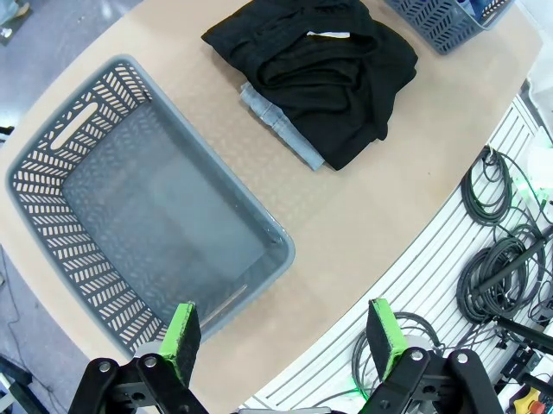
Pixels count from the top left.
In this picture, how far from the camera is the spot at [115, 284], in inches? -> 15 inches
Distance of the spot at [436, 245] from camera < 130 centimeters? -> Yes
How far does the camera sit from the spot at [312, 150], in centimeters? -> 42 centimeters
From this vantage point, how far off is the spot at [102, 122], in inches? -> 15 inches
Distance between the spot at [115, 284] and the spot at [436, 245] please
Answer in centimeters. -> 60 centimeters
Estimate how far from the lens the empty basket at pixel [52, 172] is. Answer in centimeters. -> 36 centimeters
